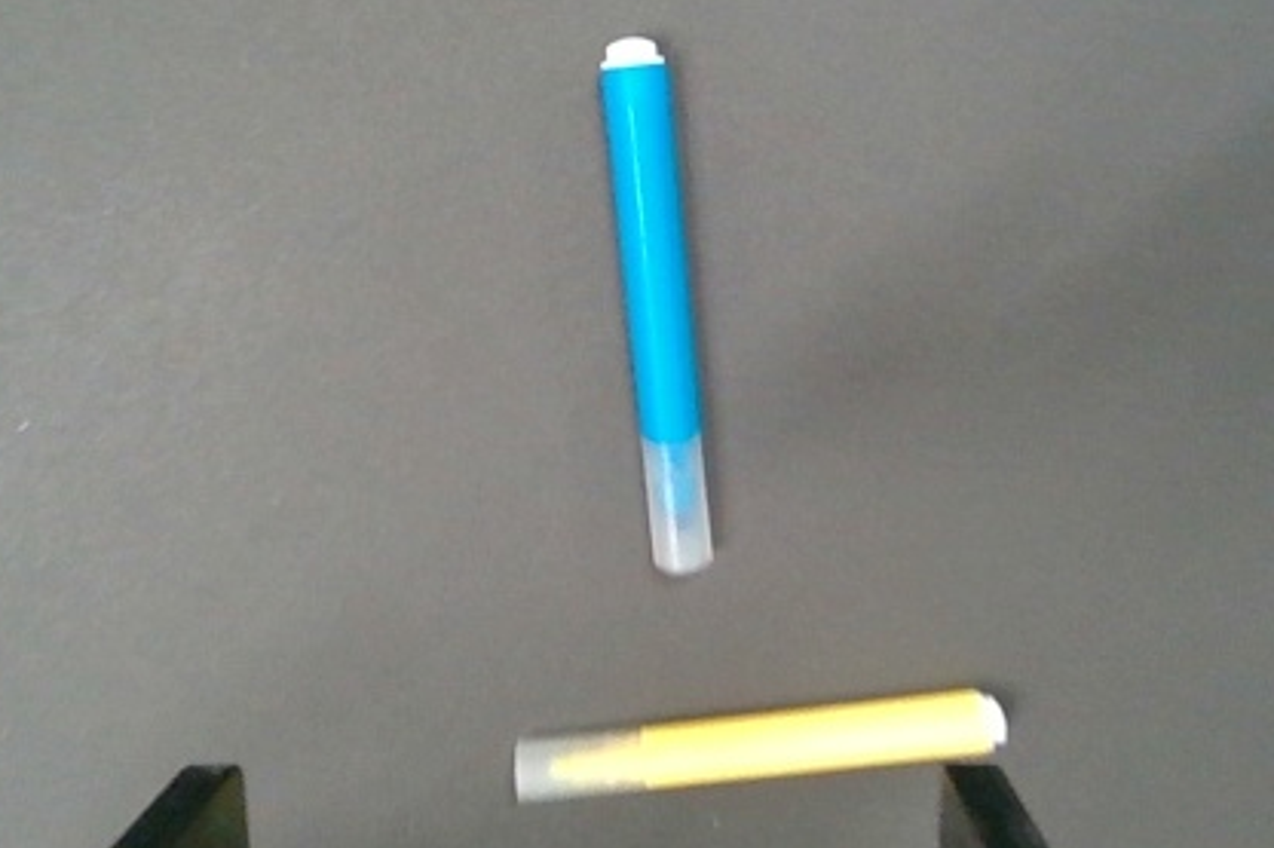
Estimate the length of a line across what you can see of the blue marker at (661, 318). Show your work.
True span: about 13.5 cm
Endpoints: (630, 37), (689, 570)
Apparent span = sqrt((689 - 630)^2 + (570 - 37)^2) = 536 px
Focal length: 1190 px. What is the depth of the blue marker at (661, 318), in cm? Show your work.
Distance from the camera = focal length * true span / apparent span = 1190 * 13.5 / 536 = 30.0 cm
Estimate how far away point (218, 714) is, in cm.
32.4
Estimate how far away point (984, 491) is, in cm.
31.2
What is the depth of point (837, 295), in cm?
30.1
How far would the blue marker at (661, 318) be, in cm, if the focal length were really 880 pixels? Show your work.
Distance from the camera = focal length * true span / apparent span = 880 * 13.5 / 536 = 22.2 cm
